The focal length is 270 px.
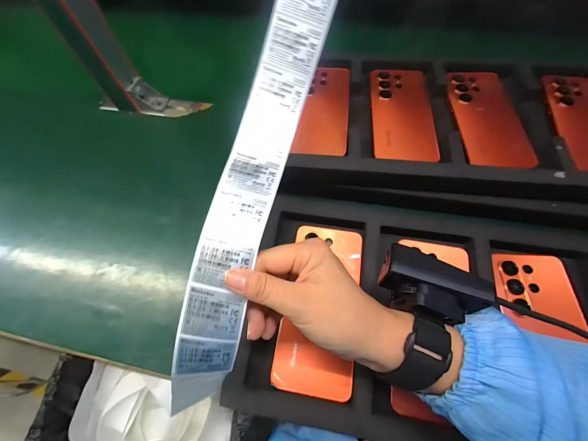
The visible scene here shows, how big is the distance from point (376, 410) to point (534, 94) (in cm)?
43.7

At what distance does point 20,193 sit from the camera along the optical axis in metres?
0.39

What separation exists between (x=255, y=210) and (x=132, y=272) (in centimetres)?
22.5

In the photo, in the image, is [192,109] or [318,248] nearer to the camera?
[318,248]

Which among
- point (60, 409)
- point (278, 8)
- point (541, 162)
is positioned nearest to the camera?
point (278, 8)

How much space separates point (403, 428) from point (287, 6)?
0.36 m

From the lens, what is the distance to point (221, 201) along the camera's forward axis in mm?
201

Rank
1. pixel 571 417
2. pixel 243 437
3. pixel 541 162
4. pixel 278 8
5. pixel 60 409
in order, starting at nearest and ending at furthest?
pixel 571 417 → pixel 278 8 → pixel 541 162 → pixel 243 437 → pixel 60 409

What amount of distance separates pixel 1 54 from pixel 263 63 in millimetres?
1787

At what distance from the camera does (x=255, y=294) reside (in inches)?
6.86

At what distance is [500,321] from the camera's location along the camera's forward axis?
178 mm

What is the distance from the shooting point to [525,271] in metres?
0.29

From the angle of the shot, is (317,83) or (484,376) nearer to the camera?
(484,376)

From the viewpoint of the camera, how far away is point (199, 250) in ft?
0.63

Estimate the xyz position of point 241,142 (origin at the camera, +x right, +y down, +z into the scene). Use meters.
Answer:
(-0.043, -0.064, 0.221)

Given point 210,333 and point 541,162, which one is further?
point 541,162

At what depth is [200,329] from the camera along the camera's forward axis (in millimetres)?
190

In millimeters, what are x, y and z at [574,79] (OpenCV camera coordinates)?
(375, -190, 360)

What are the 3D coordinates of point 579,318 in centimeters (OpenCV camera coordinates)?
(28.6, 9.8, 26.9)

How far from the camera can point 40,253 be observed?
0.35m

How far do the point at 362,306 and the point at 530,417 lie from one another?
0.342 ft

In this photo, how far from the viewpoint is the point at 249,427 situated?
0.39 m

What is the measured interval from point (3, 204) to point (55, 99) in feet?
1.15
